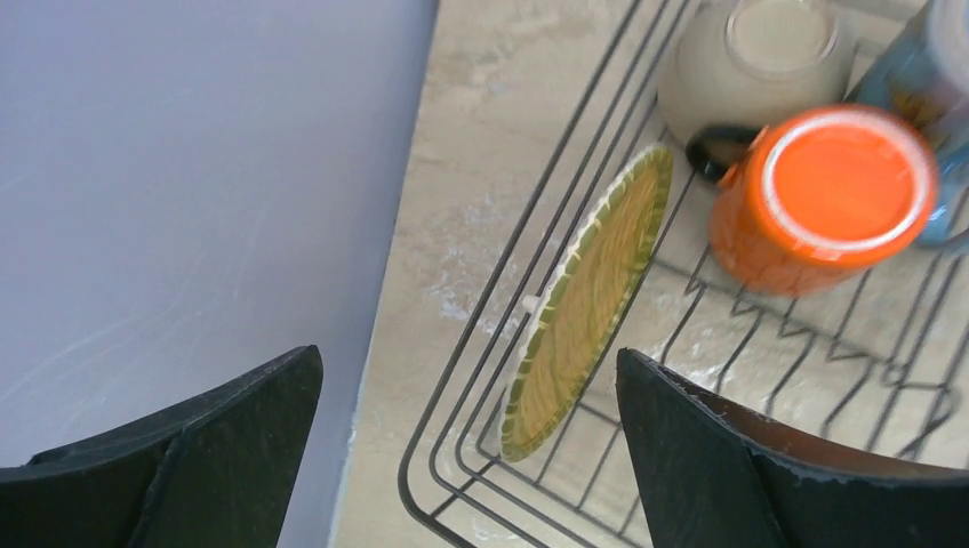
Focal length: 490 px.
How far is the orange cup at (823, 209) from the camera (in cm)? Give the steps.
Physical span ≈ 8.6 cm
Edge pixels: (799, 116), (842, 279)
Apparent span = √((842 − 799)² + (279 − 116)²) = 169 px
Distance from the camera = focal length × physical span ÷ apparent span = 490 × 8.6 ÷ 169 = 24.9 cm
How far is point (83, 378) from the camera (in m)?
0.206
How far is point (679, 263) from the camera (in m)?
0.350
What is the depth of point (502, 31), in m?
0.414
